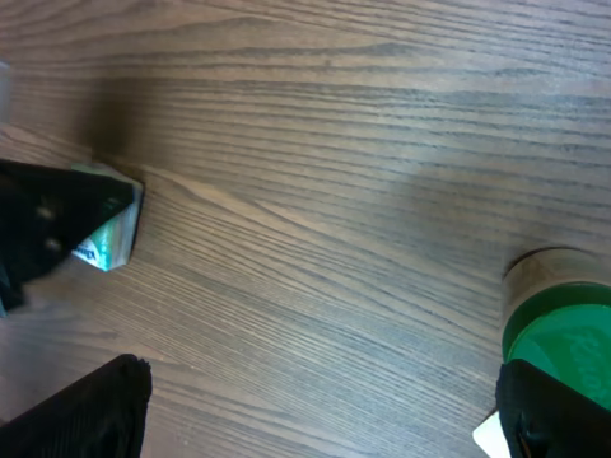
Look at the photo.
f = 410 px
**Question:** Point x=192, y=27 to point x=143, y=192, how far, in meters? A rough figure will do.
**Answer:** 0.13 meters

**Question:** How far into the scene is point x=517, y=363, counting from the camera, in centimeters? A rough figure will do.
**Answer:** 9 centimeters

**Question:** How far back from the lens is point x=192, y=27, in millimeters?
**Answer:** 289 millimeters

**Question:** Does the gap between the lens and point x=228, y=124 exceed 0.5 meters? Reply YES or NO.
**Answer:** NO

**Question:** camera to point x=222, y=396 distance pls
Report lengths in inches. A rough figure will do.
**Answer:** 14 inches

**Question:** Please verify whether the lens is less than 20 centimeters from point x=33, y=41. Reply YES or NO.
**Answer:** NO

